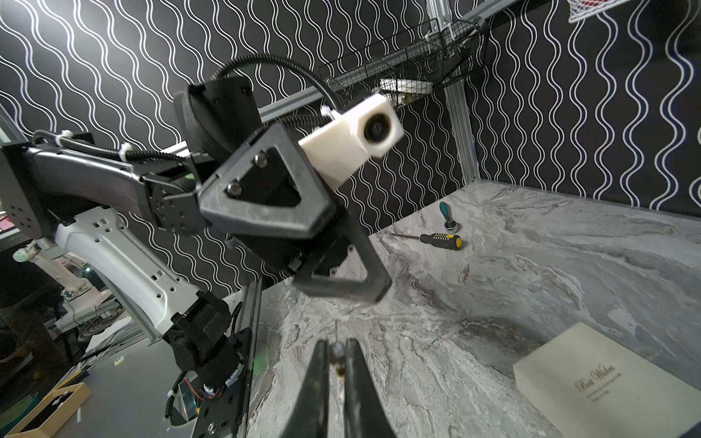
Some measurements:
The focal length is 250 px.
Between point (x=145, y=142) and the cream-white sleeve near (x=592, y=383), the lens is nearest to the cream-white sleeve near (x=592, y=383).
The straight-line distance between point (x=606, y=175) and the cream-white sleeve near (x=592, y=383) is 43.9 centimetres.
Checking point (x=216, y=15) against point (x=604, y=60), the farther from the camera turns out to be point (x=216, y=15).
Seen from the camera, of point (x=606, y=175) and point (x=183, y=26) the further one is point (x=183, y=26).
